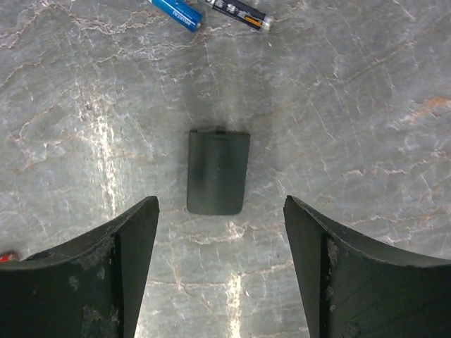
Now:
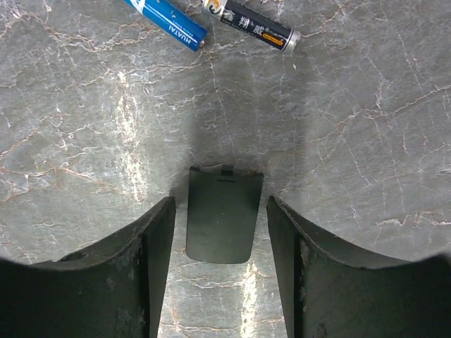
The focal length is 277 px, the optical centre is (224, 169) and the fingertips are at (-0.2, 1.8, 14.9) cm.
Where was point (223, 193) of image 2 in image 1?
[218, 151]
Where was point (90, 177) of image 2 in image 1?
[103, 144]
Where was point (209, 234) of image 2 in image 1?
[207, 189]
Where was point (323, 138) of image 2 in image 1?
[295, 102]
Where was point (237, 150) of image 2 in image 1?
[228, 114]
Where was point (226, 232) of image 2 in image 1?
[221, 186]
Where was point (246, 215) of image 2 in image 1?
[237, 169]
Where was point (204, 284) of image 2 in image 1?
[202, 239]
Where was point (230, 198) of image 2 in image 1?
[224, 155]
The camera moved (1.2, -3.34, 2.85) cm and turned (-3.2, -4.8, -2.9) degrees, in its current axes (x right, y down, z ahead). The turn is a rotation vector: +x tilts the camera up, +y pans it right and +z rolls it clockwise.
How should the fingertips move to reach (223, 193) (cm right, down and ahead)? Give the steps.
In image 1: (218, 151)
Lens distortion: small
Corrected for the turn = (218, 151) rotated by (3.2, 4.8, 2.9) degrees = (243, 136)
Shift in y = 136 − 193 = -57 px
Pixels from centre = 136 − 169 = -33 px
Depth = (focal length × move down − pixels from centre × move ahead) / shift = (277 × (-3.34) − (-33) × 2.85) / (-57) = (-925.18 − (-94.05)) / (-57) = -831.13 / (-57) = 14.6 cm
Right of the camera = (x − centre x) × depth / focal length = (223 − 224) × 14.6 / 277 = -0.1 cm
Down from the camera = (y − centre y) × depth / focal length = (193 − 169) × 14.6 / 277 = 1.3 cm
Offset = (right, down, depth) − fingertips = (-0.1, 1.3, 14.6) − (-0.2, 1.8, 14.9) = (0.1, -0.5, -0.3) cm
Between the fingers? yes
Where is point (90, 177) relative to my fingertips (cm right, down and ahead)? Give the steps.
In image 1: (103, 144)
Lens distortion: small
Corrected for the turn = (103, 144) rotated by (3.2, 4.8, 2.9) degrees = (131, 124)
Shift in y = 124 − 177 = -53 px
Pixels from centre = 124 − 169 = -45 px
Depth = (focal length × move down − pixels from centre × move ahead) / shift = (277 × (-3.34) − (-45) × 2.85) / (-53) = (-925.18 − (-128.25)) / (-53) = -796.93 / (-53) = 15.0 cm
Right of the camera = (x − centre x) × depth / focal length = (90 − 224) × 15.0 / 277 = -7.3 cm
Down from the camera = (y − centre y) × depth / focal length = (177 − 169) × 15.0 / 277 = 0.4 cm
Offset = (right, down, depth) − fingertips = (-7.3, 0.4, 15.0) − (-0.2, 1.8, 14.9) = (-7.1, -1.4, 0.1) cm
Between the fingers? no
